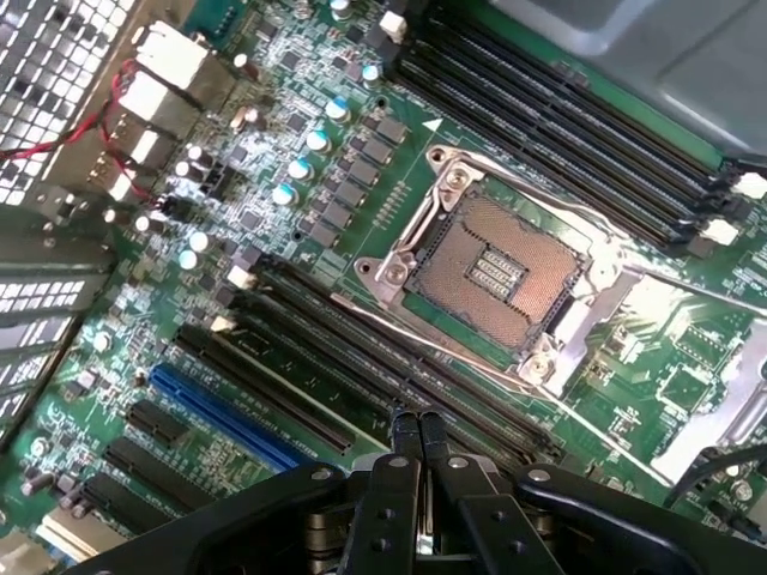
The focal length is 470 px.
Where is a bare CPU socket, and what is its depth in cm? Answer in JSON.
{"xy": [497, 270], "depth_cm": 19.6}
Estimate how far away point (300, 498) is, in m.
0.093
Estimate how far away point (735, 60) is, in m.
0.147
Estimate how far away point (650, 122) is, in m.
0.188
